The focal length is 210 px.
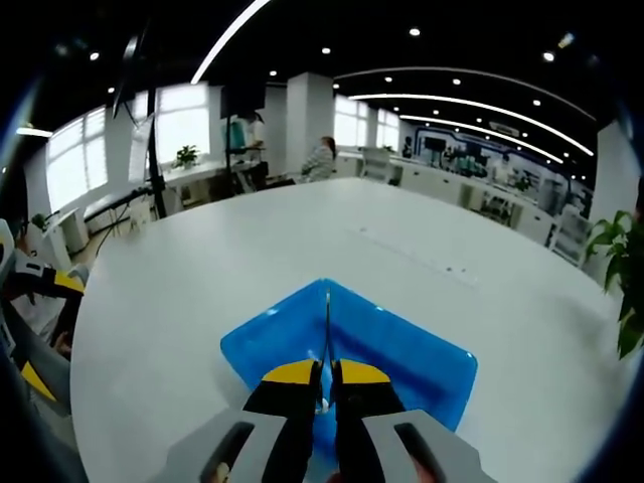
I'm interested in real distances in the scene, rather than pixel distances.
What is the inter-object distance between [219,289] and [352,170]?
9.981ft

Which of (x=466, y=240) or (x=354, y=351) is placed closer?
(x=354, y=351)

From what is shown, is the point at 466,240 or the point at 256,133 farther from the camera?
the point at 256,133

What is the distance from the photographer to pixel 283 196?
67.6cm

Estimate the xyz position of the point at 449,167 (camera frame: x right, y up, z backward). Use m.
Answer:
(3.055, 2.226, -4.207)

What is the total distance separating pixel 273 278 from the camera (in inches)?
11.54

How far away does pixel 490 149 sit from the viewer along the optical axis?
3444 millimetres

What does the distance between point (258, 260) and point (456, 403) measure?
321 millimetres

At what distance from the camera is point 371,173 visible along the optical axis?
2726mm

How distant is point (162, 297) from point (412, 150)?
648.1cm

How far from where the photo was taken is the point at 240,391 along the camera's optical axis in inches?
5.83

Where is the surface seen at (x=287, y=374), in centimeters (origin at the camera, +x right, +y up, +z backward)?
(-1.6, -5.0, -8.1)

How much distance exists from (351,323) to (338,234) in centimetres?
25.4

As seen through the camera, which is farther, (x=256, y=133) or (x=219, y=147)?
(x=219, y=147)

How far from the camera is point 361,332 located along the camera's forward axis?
0.192 metres

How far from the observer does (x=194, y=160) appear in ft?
7.695

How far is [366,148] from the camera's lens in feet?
8.676
